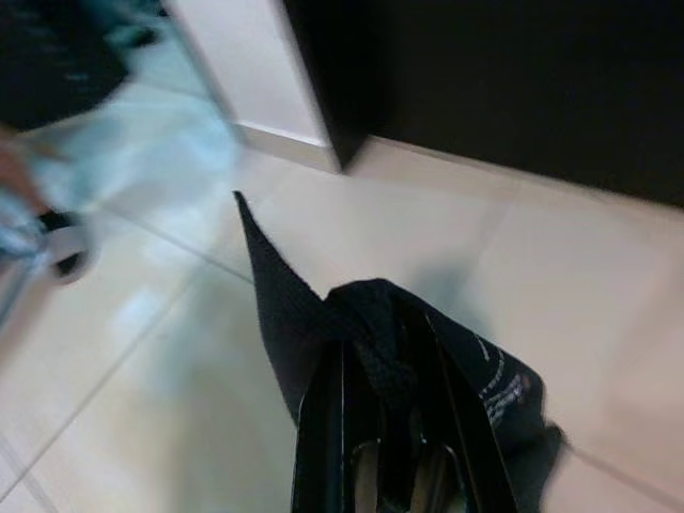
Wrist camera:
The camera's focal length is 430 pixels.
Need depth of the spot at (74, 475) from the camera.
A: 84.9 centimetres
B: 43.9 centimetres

A

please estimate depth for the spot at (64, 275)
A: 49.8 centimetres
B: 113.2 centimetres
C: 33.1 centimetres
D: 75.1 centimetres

B

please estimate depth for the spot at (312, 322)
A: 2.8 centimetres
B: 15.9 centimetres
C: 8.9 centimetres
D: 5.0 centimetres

C

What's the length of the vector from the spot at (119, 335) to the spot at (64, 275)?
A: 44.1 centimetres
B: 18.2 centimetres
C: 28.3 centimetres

C

